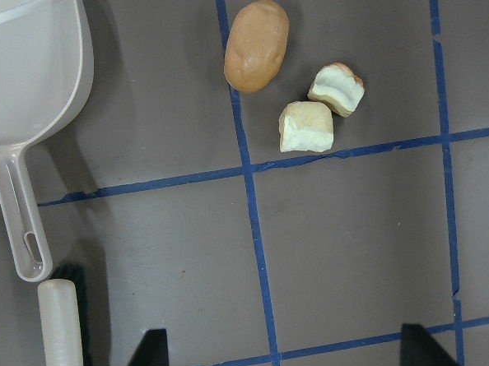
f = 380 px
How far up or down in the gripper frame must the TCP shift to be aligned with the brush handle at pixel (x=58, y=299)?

7.6 cm down

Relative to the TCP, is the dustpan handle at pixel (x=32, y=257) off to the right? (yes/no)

no

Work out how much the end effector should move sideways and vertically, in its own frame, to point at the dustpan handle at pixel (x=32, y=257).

22.4 cm to the left, 2.2 cm down

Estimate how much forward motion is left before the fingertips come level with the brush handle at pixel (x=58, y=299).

23.2 cm

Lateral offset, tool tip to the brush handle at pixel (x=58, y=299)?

21.6 cm to the left

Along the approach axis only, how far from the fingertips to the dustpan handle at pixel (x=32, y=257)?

20.4 cm

